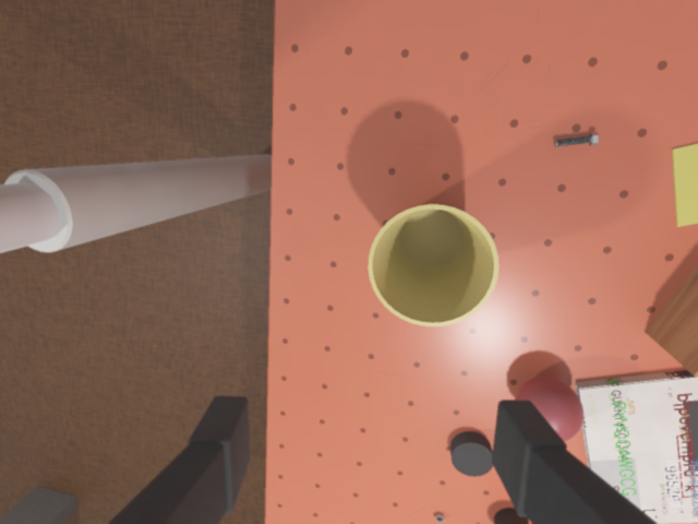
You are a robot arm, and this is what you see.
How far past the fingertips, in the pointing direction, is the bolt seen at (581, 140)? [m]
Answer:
About 0.229 m along the axis.
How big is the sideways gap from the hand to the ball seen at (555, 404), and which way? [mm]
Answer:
Roughly 172 mm to the right for the ball seen at (555, 404).
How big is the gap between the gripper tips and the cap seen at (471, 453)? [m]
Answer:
The gap is 0.354 m.
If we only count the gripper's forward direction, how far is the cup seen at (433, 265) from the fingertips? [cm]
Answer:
26.3 cm from the fingertips.
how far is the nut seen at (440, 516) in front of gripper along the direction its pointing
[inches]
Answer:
About 11.1 in along the axis.
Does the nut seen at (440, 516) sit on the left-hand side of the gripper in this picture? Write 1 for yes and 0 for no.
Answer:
0
